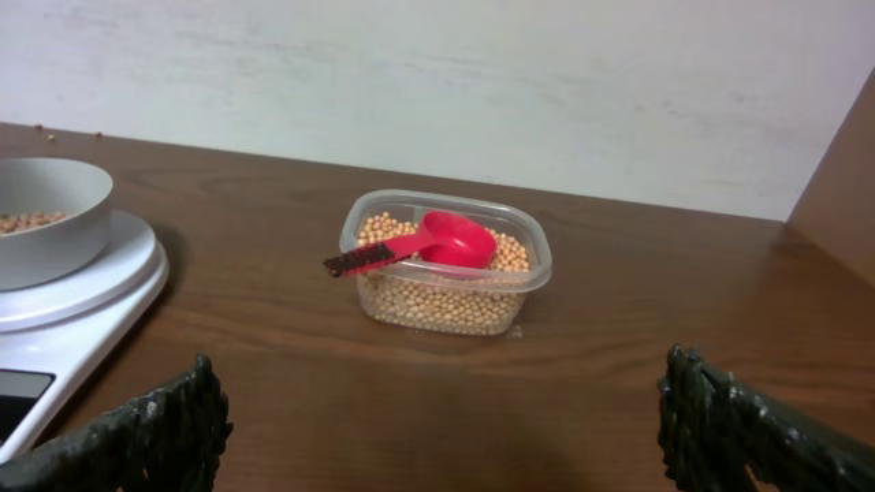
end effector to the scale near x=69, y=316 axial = 16.0 centimeters
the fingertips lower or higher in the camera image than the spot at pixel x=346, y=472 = Higher
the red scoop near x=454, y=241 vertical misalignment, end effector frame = Down 7.4 centimeters
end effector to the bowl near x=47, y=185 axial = 24.3 centimeters
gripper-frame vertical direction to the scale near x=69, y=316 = Down
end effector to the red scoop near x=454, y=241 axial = 25.1 centimeters
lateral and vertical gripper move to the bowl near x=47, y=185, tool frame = Left 29.0 centimeters and down 2.5 centimeters
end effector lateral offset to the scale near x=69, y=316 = Left 23.1 centimeters
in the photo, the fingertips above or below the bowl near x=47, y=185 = Below
